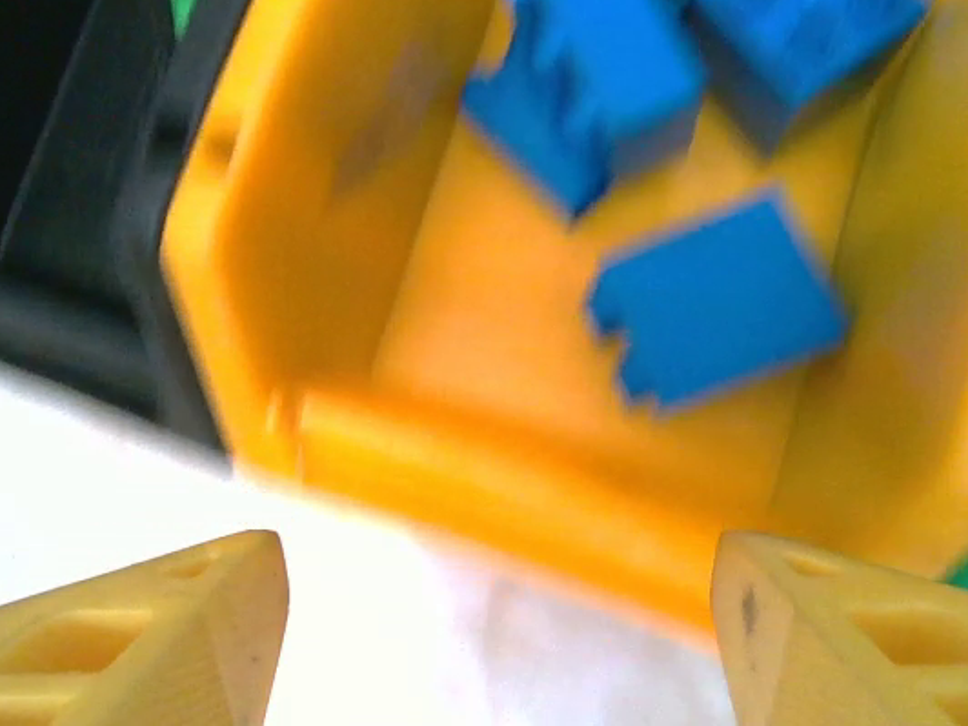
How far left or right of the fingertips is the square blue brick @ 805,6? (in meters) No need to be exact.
right 0.06 meters
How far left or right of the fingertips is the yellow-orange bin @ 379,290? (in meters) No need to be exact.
left 0.03 meters
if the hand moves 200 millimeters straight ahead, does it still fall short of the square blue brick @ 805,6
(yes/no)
no
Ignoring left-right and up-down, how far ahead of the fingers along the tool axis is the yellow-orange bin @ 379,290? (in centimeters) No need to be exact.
8 centimeters
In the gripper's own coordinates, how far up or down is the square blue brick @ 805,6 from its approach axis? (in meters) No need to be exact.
up 0.06 meters
